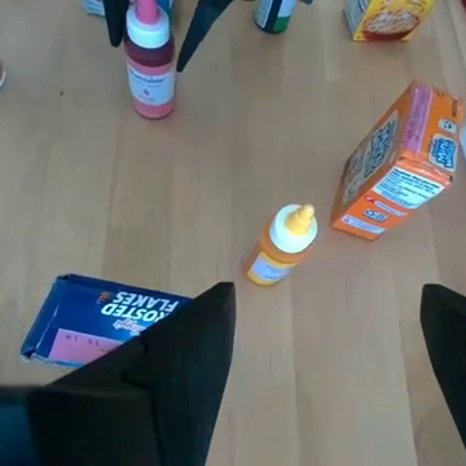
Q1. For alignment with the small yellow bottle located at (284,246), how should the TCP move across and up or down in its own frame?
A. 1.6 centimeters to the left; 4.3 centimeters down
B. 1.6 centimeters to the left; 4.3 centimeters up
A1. A. 1.6 centimeters to the left; 4.3 centimeters down

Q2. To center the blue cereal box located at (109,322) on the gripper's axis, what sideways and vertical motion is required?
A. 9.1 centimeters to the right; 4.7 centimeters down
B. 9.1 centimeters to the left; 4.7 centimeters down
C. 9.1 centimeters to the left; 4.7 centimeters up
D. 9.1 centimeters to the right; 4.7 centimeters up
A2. B. 9.1 centimeters to the left; 4.7 centimeters down

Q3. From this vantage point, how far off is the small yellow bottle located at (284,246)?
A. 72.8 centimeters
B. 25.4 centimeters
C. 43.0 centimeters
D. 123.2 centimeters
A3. B. 25.4 centimeters

